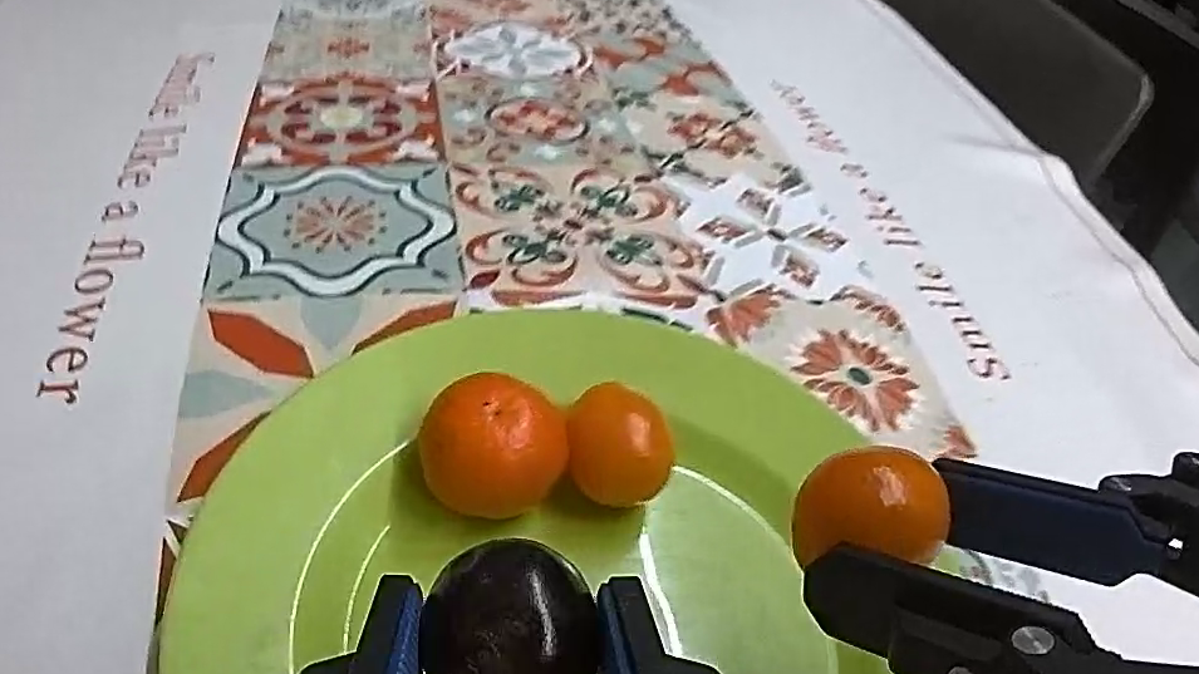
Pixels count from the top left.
From the image, the width of the large orange located at (492, 436) is estimated at 4.0cm.
The camera sees the large orange located at (492, 436) at a depth of 19.7cm.
Measured point to point, the large orange located at (492, 436) and the patterned runner located at (486, 118) are 23.8cm apart.
